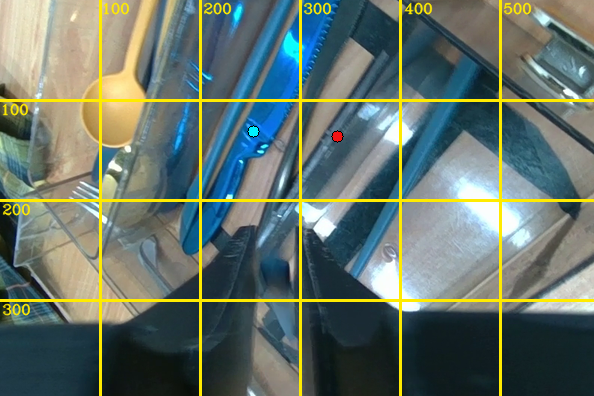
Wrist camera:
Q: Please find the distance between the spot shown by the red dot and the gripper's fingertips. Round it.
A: 10 cm from the fingertips.
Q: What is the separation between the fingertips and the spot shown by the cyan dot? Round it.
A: 12 cm from the fingertips.
